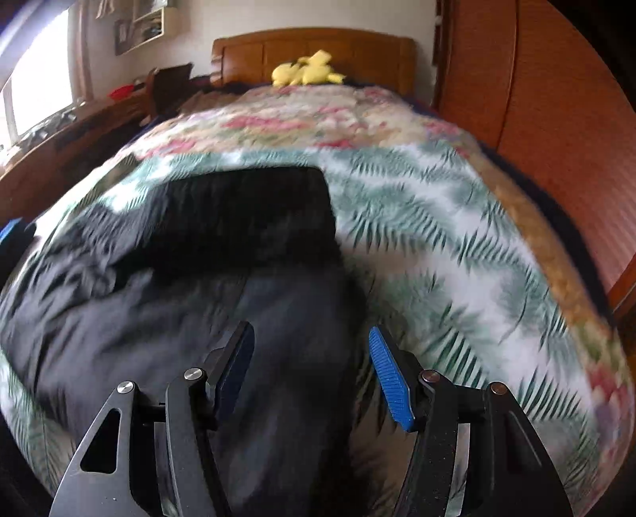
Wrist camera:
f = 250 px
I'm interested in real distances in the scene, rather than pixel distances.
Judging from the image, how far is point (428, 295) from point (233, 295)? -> Roughly 188 millimetres in a straight line.
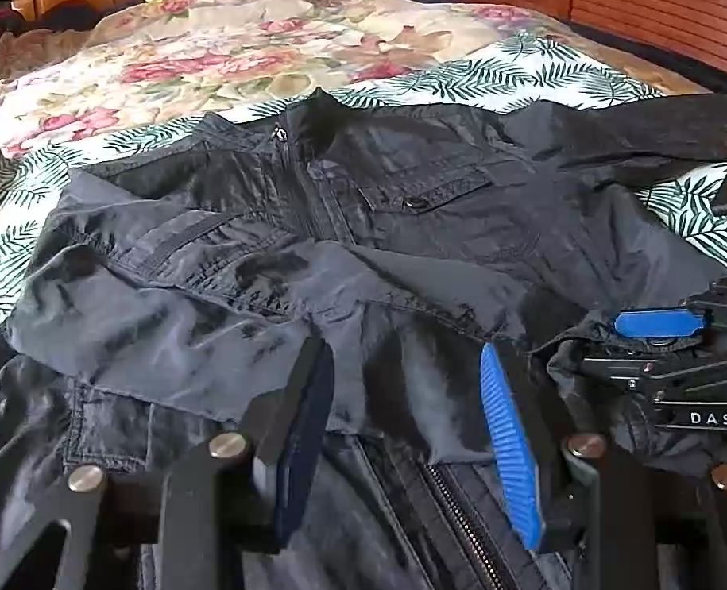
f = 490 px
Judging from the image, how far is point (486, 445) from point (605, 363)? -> Roughly 86 millimetres in a straight line.
